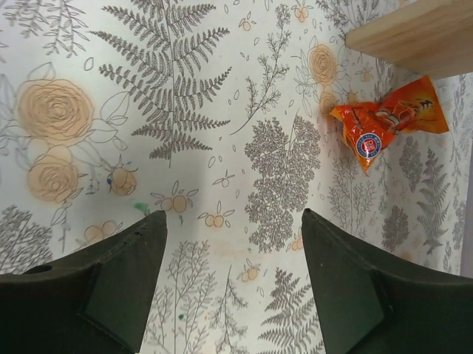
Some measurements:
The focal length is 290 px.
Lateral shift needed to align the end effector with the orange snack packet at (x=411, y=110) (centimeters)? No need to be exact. right 19 centimeters
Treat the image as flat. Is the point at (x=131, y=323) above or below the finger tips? below
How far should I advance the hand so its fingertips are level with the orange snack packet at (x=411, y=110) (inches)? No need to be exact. ~7 inches
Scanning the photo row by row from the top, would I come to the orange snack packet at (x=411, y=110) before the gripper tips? yes
